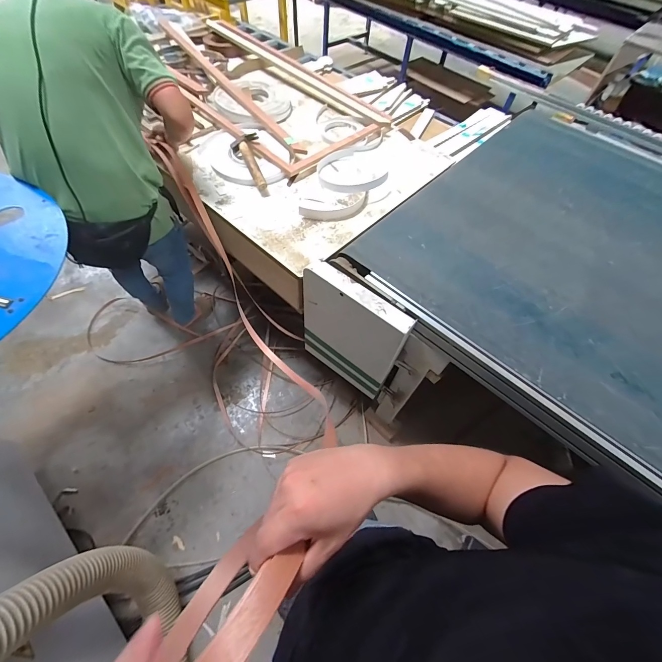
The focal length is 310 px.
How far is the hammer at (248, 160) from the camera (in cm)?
112.1
